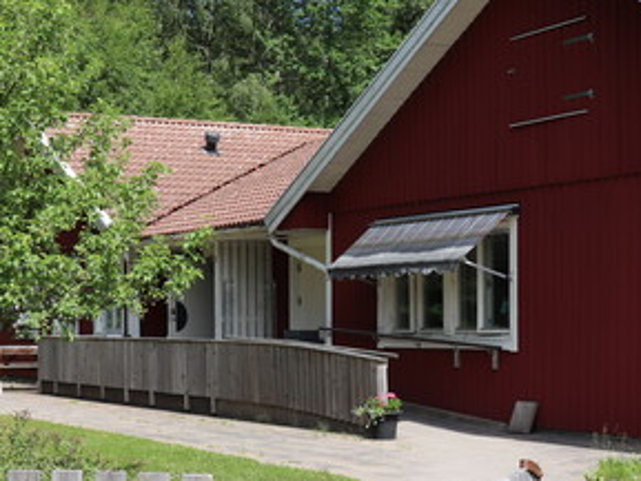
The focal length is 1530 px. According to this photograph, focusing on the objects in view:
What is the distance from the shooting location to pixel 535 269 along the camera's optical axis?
17354 millimetres

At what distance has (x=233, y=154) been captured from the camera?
29333 mm

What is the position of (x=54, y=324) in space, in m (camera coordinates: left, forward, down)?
(2.76, 15.96, 0.87)

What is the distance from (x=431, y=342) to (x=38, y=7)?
698cm

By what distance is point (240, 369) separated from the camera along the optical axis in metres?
19.4

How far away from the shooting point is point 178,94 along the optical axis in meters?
46.1

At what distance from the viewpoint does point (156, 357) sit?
840 inches

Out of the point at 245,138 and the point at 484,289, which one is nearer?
the point at 484,289

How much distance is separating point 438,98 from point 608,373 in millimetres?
4774

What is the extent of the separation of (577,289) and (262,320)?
8577 millimetres

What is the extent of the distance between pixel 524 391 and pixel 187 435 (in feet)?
12.6

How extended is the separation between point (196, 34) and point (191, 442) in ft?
128

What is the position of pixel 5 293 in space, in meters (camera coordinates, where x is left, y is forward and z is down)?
(2.94, 14.38, 0.50)

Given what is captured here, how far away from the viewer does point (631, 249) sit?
51.7 ft

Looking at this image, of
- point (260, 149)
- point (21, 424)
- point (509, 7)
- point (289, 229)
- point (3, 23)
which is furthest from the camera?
point (260, 149)

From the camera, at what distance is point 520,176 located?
57.9 feet

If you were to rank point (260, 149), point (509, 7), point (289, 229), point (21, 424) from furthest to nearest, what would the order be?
point (260, 149) > point (289, 229) > point (509, 7) > point (21, 424)

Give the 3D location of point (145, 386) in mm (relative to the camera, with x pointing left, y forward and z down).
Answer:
(2456, 21565, 2052)

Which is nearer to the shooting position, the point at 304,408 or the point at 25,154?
the point at 25,154

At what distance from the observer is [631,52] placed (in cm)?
1574

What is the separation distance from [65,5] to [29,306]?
2.98m

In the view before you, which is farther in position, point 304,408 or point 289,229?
point 289,229

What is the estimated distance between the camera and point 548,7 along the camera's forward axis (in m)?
17.1
